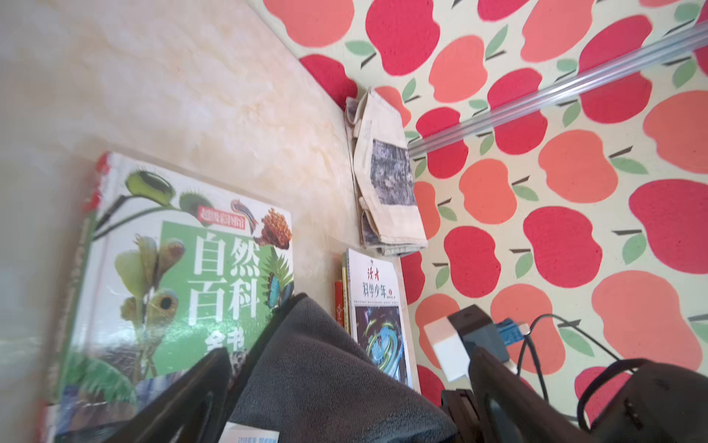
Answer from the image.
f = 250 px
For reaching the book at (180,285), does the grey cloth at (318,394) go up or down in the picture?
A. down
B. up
B

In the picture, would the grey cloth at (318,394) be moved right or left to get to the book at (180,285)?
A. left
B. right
A

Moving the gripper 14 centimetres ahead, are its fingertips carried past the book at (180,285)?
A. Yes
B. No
A

